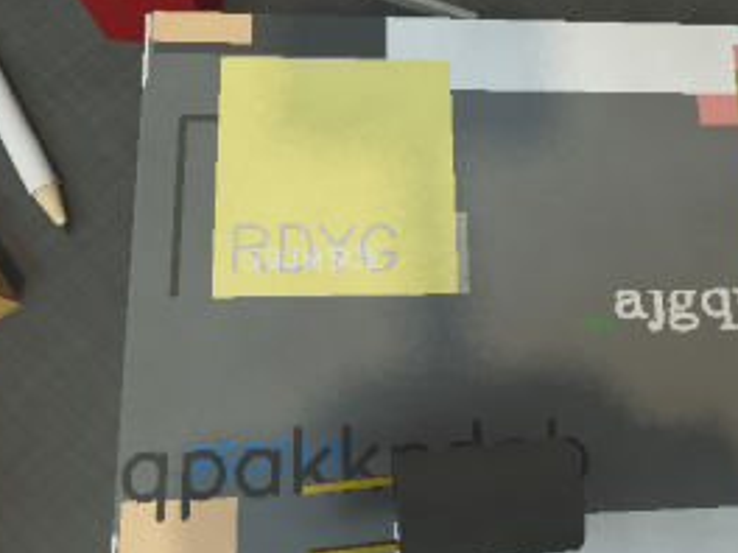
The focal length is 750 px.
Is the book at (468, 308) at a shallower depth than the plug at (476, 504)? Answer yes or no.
no
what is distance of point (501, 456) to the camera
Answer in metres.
Maybe 0.146 m.
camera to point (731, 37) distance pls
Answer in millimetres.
That's 186 mm.
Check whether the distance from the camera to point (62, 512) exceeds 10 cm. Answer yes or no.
yes
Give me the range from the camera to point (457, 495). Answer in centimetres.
About 14.1 cm.
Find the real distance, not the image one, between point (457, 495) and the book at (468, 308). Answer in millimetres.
Around 47 mm.
